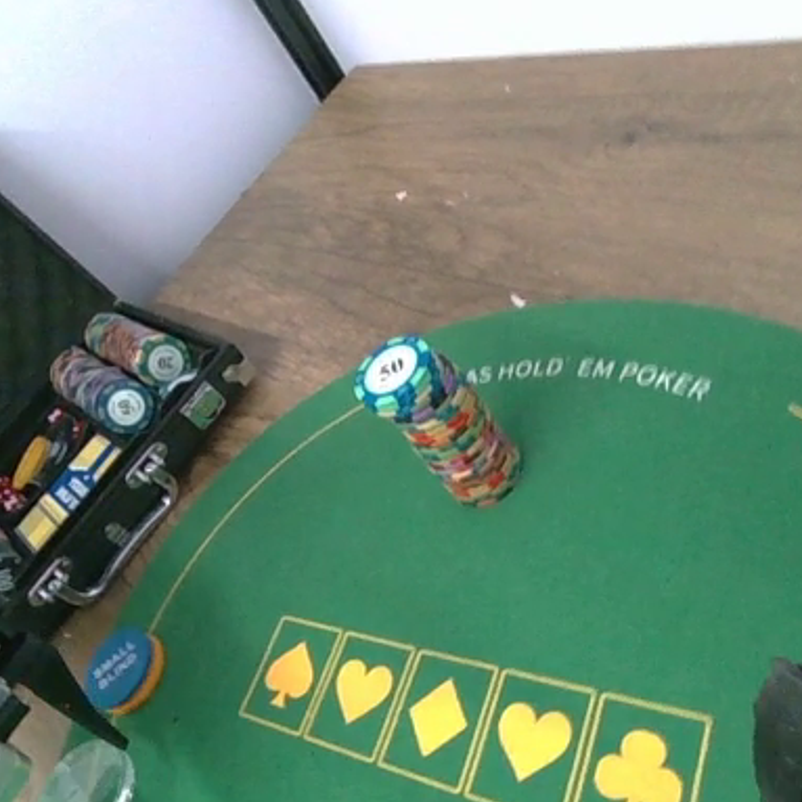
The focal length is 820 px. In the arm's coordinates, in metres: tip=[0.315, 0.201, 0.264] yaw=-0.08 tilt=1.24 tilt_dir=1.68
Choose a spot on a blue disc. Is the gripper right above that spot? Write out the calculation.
Blue disc: at (120, 666)
Going straight down, the gripper lands: below the image
Error right in the image ≈ -0.302 m
Error up in the image ≈ 0.178 m
Image right, in the arm's axes = (cos(yaw), sin(yaw)) = (cos(-0.08), sin(-0.08)) = (0.997, -0.080)
Image up, in the arm's axes = (-sin(yaw), cos(yaw)) = (0.080, 0.997)
Move = error right × image right + error up × image up = -0.302 × (0.997, -0.080) + 0.178 × (0.080, 0.997) = (-0.287, 0.202) m
Goal = tip + move = (0.315, 0.201) + (-0.287, 0.202) = (0.028, 0.403) m
Distance to move = √((-0.287)² + 0.202²) = 0.351 m
Lined up (within 0.02 m)? 0.351 ≥ 0.02, so no
